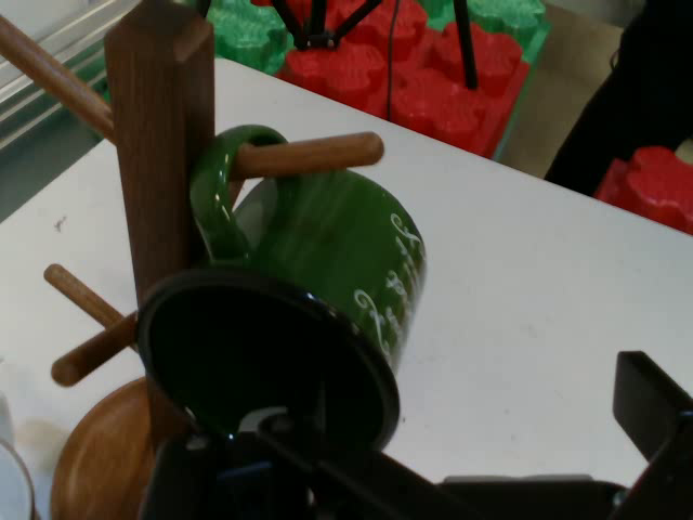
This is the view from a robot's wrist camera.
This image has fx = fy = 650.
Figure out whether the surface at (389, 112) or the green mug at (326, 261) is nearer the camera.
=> the green mug at (326, 261)
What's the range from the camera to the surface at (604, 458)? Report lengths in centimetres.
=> around 47.3 cm
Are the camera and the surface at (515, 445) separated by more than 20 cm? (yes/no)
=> yes
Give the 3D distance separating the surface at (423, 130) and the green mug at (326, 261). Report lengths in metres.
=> around 0.658 m
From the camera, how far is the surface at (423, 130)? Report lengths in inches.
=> around 32.5 in
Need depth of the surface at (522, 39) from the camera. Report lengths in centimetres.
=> around 102.2 cm
